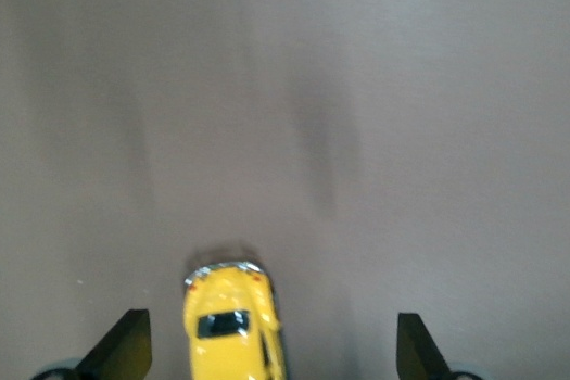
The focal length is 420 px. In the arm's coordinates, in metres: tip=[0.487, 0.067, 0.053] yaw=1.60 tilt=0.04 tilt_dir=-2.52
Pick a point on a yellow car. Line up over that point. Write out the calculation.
Yellow car: at (231, 319)
Spot straight below the gripper: (286, 270)
Error right in the picture ≈ -0.024 m
Error up in the picture ≈ -0.015 m
Picture right, in the arm's axes = (cos(yaw), sin(yaw)) = (cos(1.60), sin(1.60)) = (-0.029, 1.000)
Picture up, in the arm's axes = (-sin(yaw), cos(yaw)) = (-1.000, -0.029)
Move = error right × picture right + error up × picture up = -0.024 × (-0.029, 1.000) + (-0.015) × (-1.000, -0.029) = (0.016, -0.024) m
Target = tip + move = (0.487, 0.067) + (0.016, -0.024) = (0.503, 0.043) m
Distance to move = √(0.016² + (-0.024)²) = 0.029 m
Lined up before moving (within 0.02 m)? 0.029 ≥ 0.02, so no
